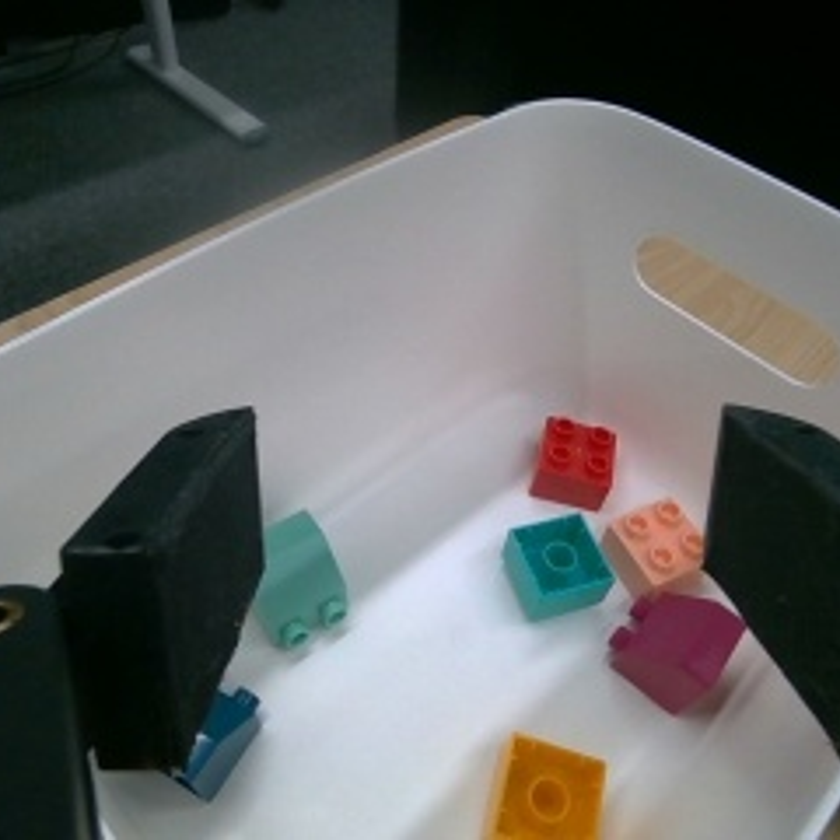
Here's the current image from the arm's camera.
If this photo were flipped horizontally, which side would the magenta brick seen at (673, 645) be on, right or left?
left
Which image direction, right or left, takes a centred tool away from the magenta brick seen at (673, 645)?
left
